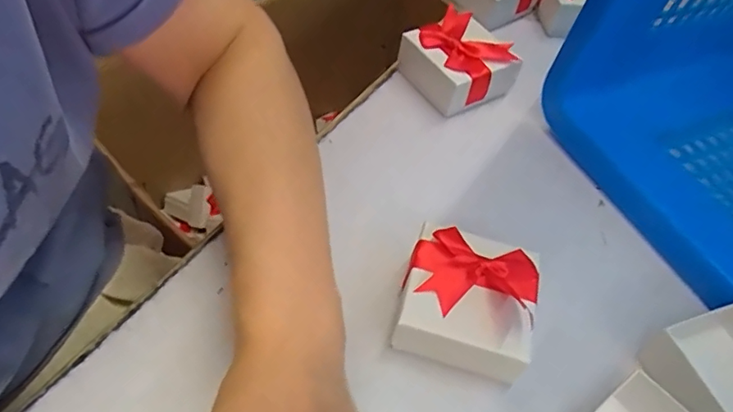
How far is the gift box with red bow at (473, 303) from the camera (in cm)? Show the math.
Edges: (402, 283), (534, 324)
Real size ≈ 7.7 cm
Size in the image = √((534 - 402)² + (324 - 283)²) = 138 px
Focal length ≈ 540 px
Distance = focal length × real size / size in the image = 540 × 7.7 / 138 = 30.1 cm
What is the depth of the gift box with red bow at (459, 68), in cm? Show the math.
Edges: (422, 26), (497, 97)
Real size ≈ 8.5 cm
Size in the image = √((497 - 422)² + (97 - 26)²) = 103 px
Distance = focal length × real size / size in the image = 540 × 8.5 / 103 = 44.6 cm
